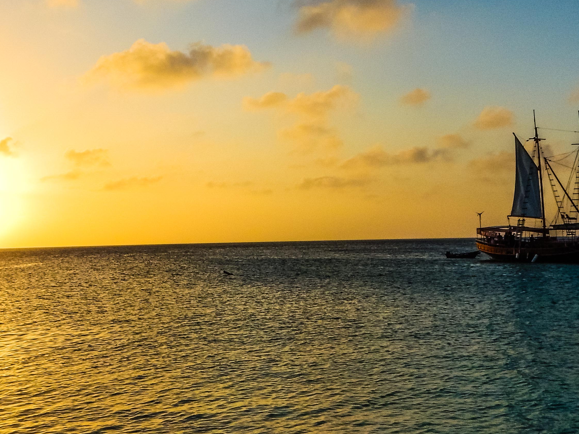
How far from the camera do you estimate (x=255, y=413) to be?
20.4 meters

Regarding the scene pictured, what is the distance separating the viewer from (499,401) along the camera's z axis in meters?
22.1

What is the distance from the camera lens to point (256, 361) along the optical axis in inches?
1178

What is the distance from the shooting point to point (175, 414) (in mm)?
20331

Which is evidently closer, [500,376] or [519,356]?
[500,376]

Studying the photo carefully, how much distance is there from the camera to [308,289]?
7673 cm

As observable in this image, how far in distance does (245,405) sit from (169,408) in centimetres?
253

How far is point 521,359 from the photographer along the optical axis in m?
30.3

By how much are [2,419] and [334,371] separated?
1324 cm

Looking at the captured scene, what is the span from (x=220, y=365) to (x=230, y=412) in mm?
8596

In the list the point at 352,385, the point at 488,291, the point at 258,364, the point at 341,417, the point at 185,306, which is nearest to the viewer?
the point at 341,417

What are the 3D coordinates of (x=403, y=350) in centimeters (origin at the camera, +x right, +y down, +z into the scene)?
(567, 676, 3271)

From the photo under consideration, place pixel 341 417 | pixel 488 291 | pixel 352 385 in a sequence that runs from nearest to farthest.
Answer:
pixel 341 417, pixel 352 385, pixel 488 291

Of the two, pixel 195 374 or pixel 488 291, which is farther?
pixel 488 291

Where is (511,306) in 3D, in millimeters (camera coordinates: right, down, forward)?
(18094, 7474, 54048)

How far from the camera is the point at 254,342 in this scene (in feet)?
118

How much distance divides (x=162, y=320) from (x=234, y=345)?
48.7ft

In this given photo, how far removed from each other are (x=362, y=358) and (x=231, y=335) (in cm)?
1147

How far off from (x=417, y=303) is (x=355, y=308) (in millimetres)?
6725

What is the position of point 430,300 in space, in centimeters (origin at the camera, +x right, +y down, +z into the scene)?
(1286, 779, 6036)

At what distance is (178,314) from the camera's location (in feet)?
172

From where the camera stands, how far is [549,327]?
41.2 meters

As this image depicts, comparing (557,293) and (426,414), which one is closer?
(426,414)
